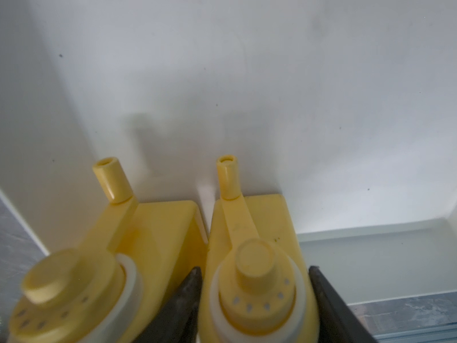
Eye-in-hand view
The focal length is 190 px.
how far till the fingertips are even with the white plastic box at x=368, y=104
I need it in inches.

About 2.0 inches.

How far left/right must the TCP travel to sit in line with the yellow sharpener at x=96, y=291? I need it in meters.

0.050 meters to the left.

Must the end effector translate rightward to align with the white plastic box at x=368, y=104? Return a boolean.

True

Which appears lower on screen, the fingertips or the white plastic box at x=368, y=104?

The fingertips.

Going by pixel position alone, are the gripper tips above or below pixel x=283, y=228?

Below.

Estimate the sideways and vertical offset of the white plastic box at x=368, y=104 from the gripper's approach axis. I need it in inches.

2.5 inches to the right and 2.7 inches up.

